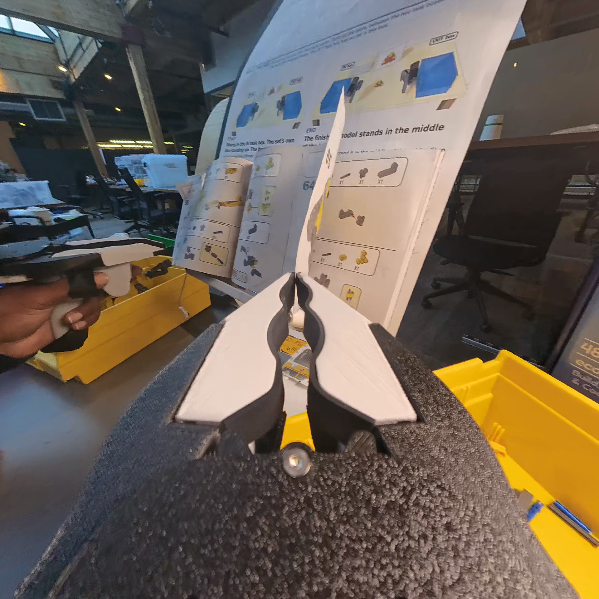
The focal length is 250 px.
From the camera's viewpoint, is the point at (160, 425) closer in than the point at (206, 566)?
No.
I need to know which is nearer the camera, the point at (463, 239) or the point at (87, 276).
point at (87, 276)
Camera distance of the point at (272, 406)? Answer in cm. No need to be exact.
7
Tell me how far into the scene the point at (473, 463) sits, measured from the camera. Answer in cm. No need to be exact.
6
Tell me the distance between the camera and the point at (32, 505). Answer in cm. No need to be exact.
24
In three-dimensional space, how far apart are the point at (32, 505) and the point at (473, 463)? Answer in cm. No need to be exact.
38
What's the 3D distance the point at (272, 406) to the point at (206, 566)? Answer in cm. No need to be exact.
3
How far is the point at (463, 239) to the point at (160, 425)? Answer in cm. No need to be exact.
210
